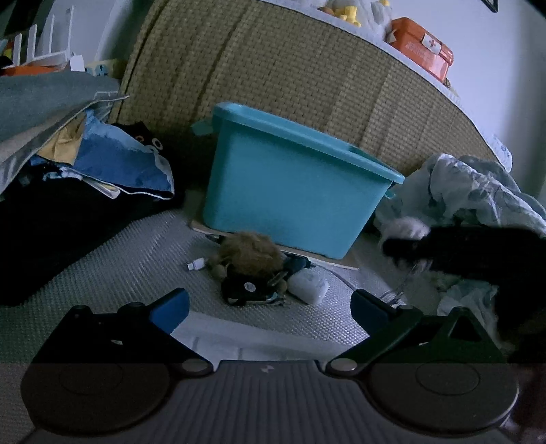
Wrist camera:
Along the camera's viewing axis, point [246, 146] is 10.5 in out.
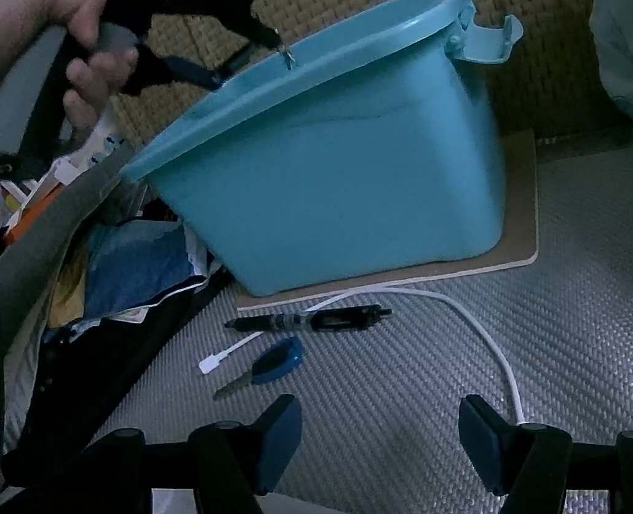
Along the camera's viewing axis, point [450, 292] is 10.3 in out.
